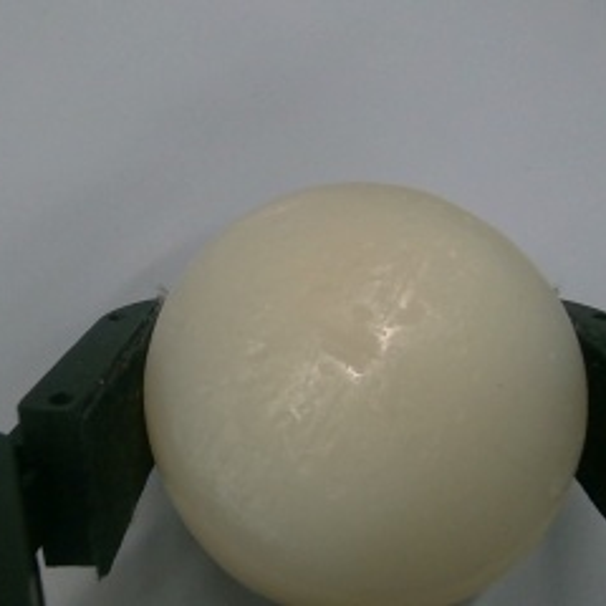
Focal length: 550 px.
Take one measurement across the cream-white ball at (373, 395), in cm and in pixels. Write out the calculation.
True size ≈ 5.9 cm
Edge pixels: (147, 395), (584, 395)
Apparent size = 584 - 147 = 437 px
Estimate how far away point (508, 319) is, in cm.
7.1
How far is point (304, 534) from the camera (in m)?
0.062
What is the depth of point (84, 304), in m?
0.117
